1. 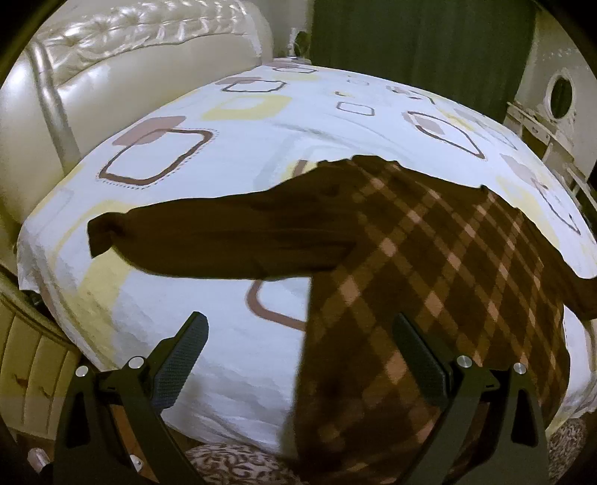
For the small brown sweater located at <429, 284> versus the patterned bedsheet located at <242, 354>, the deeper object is the small brown sweater.
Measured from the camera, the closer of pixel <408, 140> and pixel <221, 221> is pixel <221, 221>.
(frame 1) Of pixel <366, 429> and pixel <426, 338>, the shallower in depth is pixel <426, 338>.
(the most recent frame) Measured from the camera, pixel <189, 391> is 145 mm away.
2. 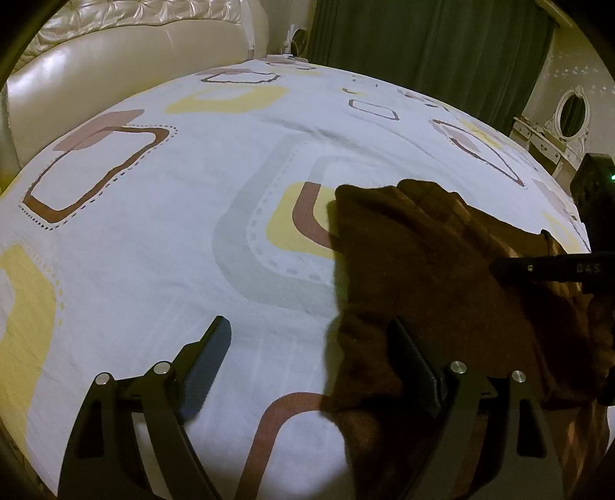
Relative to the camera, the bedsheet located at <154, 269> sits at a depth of 119 mm.
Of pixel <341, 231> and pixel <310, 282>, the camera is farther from pixel <341, 231>.
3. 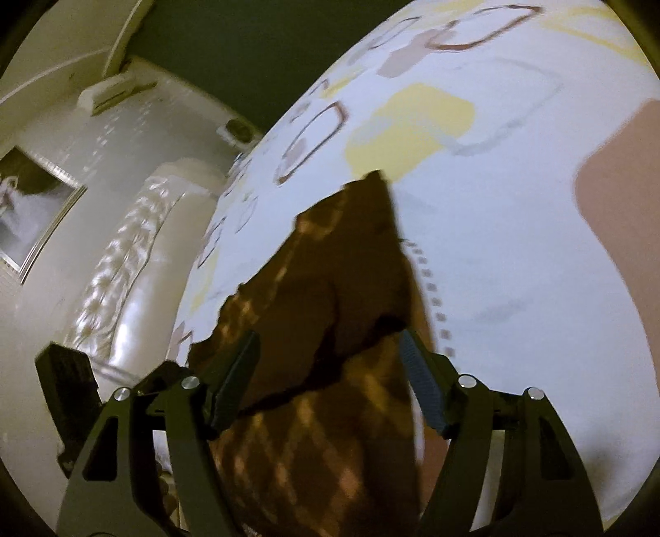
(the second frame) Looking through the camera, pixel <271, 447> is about 73 mm away.
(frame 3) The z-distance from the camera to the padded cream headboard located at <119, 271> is 950 mm.
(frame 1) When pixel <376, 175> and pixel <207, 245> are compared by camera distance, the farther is pixel <376, 175>.
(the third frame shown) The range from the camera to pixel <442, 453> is 103 mm.
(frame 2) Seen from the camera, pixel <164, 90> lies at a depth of 418 mm.
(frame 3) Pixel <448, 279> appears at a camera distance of 157 mm.
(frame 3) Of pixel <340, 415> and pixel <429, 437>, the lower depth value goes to pixel <429, 437>.
